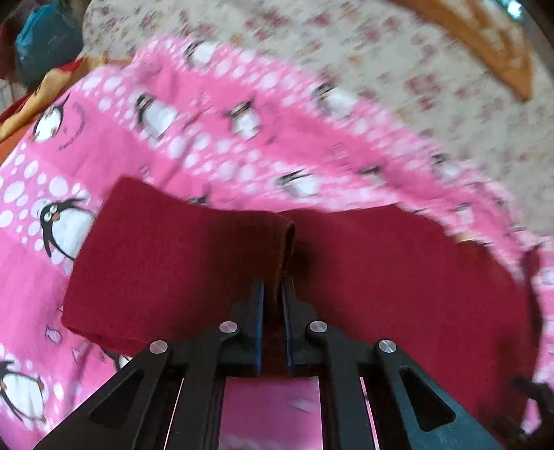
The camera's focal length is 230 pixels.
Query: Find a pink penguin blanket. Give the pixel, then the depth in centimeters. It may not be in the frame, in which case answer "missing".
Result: (91, 145), 13 cm
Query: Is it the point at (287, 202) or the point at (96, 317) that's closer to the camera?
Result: the point at (96, 317)
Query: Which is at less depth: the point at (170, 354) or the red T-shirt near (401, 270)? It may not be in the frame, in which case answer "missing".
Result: the point at (170, 354)
